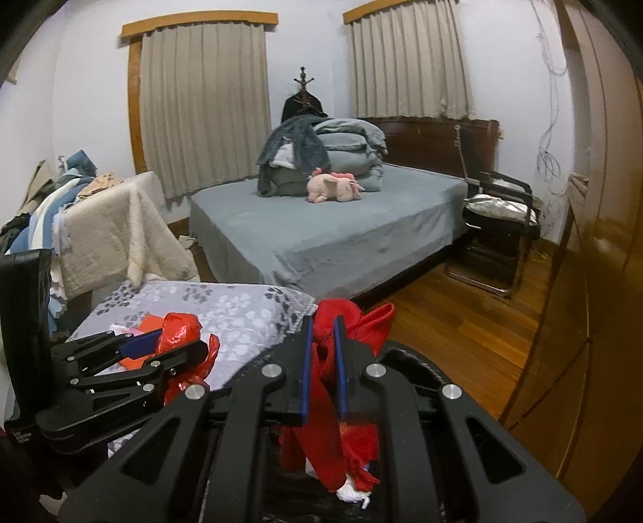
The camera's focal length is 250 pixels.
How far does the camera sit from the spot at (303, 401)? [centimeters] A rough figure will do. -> The camera is 7 centimeters from the spot at (303, 401).
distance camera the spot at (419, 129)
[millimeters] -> I'd say 2050 millimeters.
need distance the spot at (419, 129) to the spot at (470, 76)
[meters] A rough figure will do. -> Looks like 0.81 meters.
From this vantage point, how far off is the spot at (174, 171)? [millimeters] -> 2097 millimeters, roughly.
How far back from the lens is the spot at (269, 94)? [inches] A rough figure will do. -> The camera is 93 inches from the spot at (269, 94).
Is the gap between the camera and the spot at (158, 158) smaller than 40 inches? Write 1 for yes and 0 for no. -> 0
